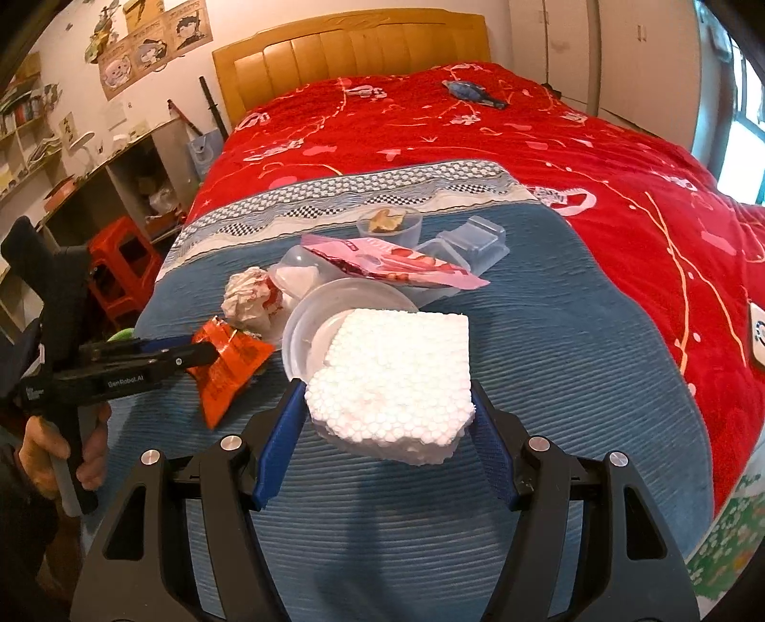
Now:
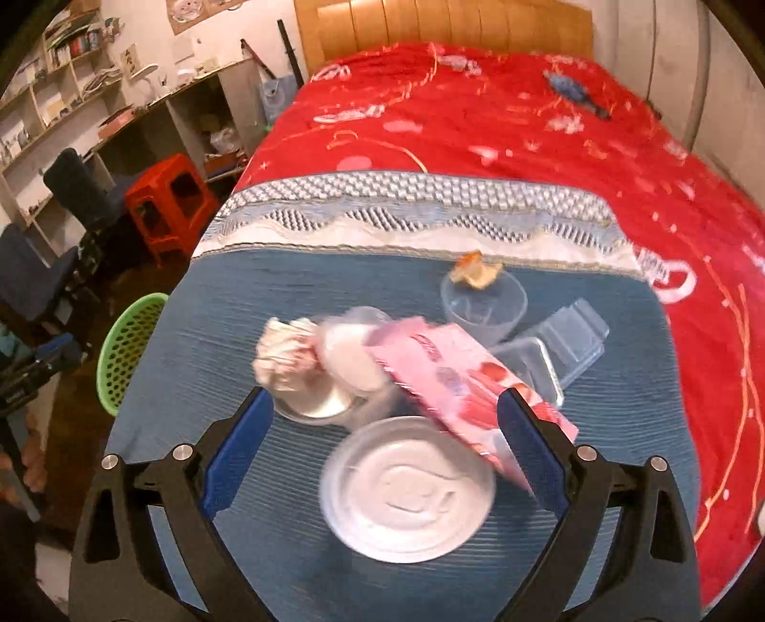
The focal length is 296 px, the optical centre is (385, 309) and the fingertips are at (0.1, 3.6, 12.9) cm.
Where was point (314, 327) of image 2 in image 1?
[266, 270]
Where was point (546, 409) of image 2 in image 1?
[451, 267]
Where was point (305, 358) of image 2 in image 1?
[262, 288]
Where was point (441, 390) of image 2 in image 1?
[362, 260]
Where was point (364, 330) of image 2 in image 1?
[301, 253]
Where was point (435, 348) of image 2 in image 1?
[355, 245]
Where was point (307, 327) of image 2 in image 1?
[260, 269]
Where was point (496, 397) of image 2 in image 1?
[407, 264]
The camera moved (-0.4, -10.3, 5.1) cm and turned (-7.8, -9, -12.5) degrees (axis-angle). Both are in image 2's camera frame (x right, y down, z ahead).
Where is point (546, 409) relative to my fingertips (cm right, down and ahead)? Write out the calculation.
Match in image 1: (451, 267)
Lens distortion: too large to triangulate
Estimated depth: about 14.8 cm
Right of the camera: about 9.5 cm
Down from the camera: about 5.9 cm
Offset = (right, down, depth) - fingertips = (9.5, 5.9, 14.8) - (0.1, 3.6, 12.9) = (9.4, 2.3, 1.9) cm
Between the fingers? no
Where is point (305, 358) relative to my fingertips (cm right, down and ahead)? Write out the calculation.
Match in image 1: (262, 288)
Lens distortion: small
Without the rotation = (262, 288) rotated by (7.8, 9, 12.5) degrees = (322, 228)
Shift in y = 228 - 358 = -130 px
Pixels from centre = 228 - 309 = -81 px
Depth = (focal length * move down - pixels from centre * move ahead) / shift = (296 * (-10.3) - (-81) * 5.1) / (-130) = (-3048.8 - (-413.1)) / (-130) = -2635.7 / (-130) = 20.3 cm
Right of the camera: about -5.7 cm
Down from the camera: about 3.5 cm
Offset = (right, down, depth) - fingertips = (-5.7, 3.5, 20.3) - (0.1, 3.6, 12.9) = (-5.8, -0.1, 7.4) cm
Between the fingers? no
